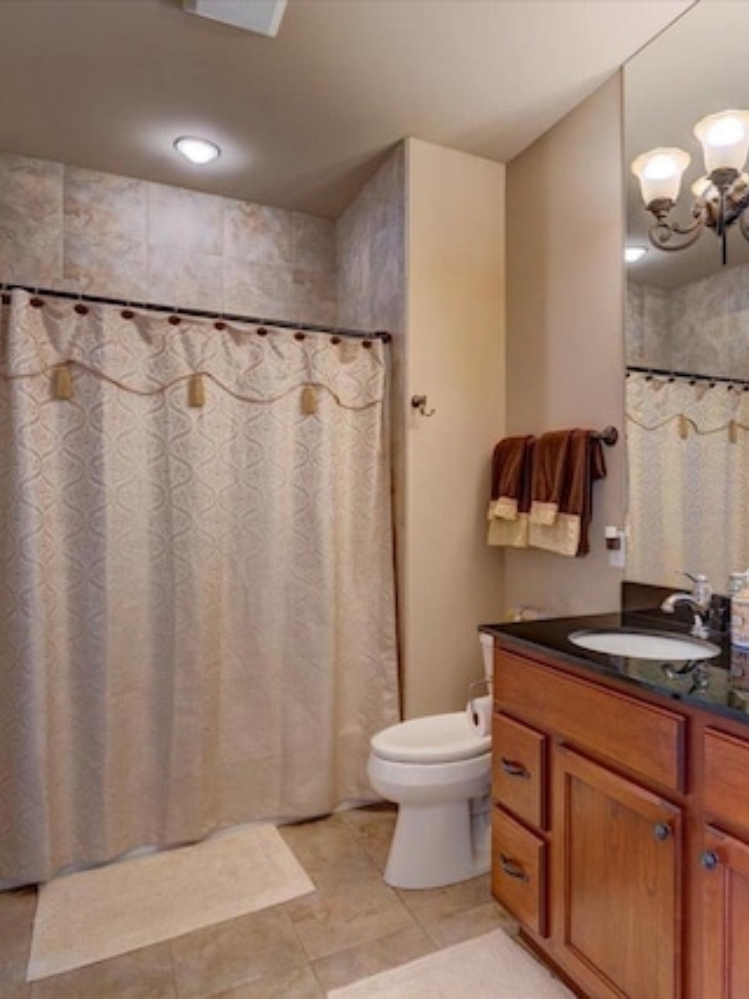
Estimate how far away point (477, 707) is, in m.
2.211
